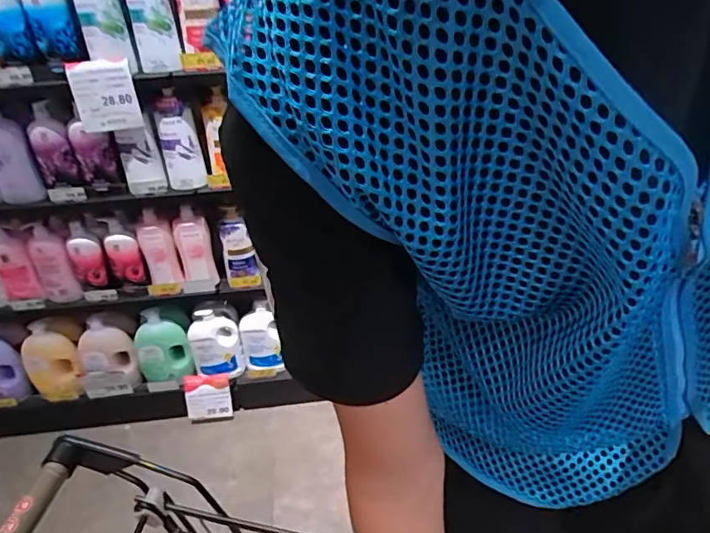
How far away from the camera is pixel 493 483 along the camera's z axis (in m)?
0.46

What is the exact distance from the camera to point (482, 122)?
0.713 feet

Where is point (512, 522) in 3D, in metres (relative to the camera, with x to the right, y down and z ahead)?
(0.172, 0.279, 0.550)

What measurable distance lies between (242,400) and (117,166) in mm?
860

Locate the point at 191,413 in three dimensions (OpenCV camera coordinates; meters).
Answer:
(-0.558, 0.498, 1.678)

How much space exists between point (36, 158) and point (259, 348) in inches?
32.47

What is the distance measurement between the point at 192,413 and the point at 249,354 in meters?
0.30

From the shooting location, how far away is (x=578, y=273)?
268 millimetres

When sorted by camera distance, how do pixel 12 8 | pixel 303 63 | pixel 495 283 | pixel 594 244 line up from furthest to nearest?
pixel 12 8 > pixel 495 283 > pixel 594 244 > pixel 303 63

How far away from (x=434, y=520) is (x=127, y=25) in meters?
1.15

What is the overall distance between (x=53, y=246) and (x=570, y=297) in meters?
1.49

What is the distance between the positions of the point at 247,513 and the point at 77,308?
31.99 inches

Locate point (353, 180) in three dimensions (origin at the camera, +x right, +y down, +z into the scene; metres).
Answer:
(-0.001, -0.038, 0.218)

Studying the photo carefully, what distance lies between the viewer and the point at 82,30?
3.465ft

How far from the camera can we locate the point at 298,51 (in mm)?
208

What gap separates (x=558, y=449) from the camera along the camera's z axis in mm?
422

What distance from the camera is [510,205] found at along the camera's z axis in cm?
24.9

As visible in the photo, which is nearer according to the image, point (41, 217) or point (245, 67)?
point (245, 67)

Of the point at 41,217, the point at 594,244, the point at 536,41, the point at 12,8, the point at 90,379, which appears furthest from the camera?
the point at 90,379

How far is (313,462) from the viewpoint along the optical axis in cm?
155.6

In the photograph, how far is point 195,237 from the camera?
1.42 meters

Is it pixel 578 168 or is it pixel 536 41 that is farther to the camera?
pixel 578 168
